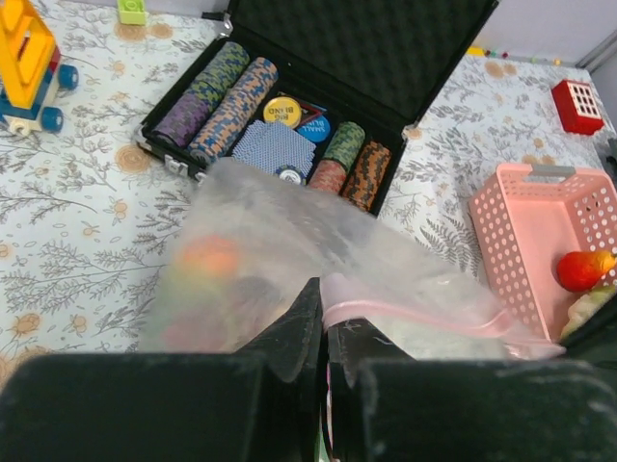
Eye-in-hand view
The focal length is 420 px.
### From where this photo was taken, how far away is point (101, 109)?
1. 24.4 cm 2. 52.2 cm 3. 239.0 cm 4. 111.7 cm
2. 52.2 cm

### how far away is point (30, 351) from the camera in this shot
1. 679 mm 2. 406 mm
2. 406 mm

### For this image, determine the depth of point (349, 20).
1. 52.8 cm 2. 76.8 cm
1. 52.8 cm

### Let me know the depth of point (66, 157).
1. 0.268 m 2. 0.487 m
2. 0.487 m

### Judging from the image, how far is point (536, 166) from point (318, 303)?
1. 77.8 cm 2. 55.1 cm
2. 55.1 cm

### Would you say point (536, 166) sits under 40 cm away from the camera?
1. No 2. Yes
1. No

